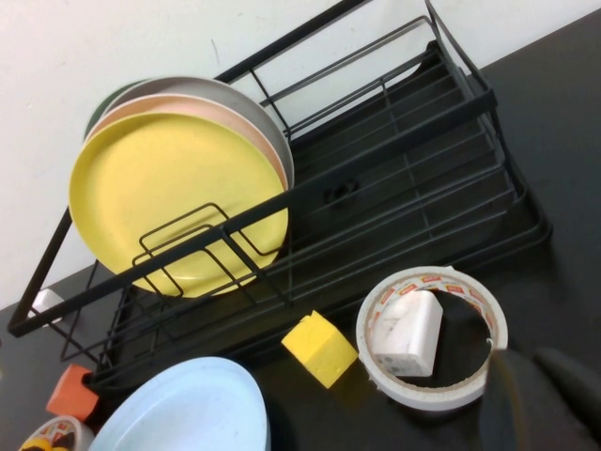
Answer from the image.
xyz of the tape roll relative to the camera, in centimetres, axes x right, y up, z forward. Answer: (9.0, -2.8, 40.3)
